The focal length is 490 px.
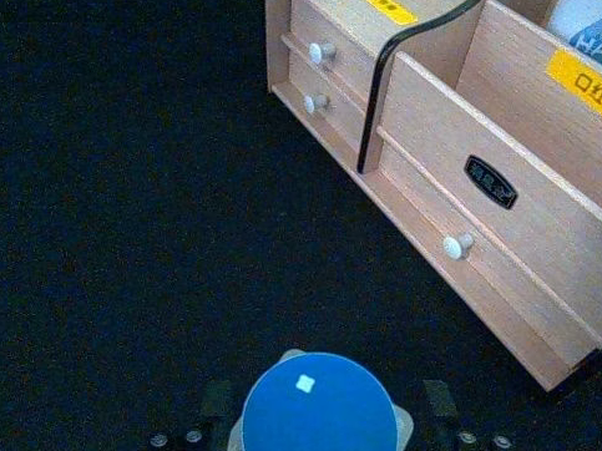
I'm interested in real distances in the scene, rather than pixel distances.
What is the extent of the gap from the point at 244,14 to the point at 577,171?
31.4 cm

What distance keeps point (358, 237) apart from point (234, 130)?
120 mm

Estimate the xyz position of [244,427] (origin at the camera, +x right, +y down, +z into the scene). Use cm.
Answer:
(-1.9, 6.7, 16.1)

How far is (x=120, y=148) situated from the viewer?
1.058ft

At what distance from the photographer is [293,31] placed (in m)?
0.329

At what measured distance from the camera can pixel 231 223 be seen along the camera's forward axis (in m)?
0.287

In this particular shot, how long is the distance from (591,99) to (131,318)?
0.244m

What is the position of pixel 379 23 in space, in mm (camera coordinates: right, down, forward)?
(44, -114, 278)

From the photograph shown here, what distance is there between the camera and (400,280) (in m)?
0.267

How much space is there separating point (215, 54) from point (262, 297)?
0.753ft

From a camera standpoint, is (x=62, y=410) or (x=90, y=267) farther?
(x=90, y=267)

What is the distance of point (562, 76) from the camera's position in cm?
23.4

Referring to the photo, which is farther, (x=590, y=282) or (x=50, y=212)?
(x=50, y=212)

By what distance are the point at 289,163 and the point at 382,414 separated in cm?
19.2

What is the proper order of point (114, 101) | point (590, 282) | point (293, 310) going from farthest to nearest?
point (114, 101) → point (293, 310) → point (590, 282)

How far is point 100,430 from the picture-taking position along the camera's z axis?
210 mm

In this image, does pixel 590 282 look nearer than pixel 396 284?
Yes

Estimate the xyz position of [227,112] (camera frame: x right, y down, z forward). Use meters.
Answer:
(-0.052, -0.080, 0.351)

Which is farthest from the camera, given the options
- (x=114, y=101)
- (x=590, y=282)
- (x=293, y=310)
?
(x=114, y=101)

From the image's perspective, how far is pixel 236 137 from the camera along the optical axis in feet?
1.100

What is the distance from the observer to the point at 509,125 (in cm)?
27.2

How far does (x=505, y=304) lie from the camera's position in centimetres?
24.7

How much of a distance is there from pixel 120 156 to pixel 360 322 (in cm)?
18.8
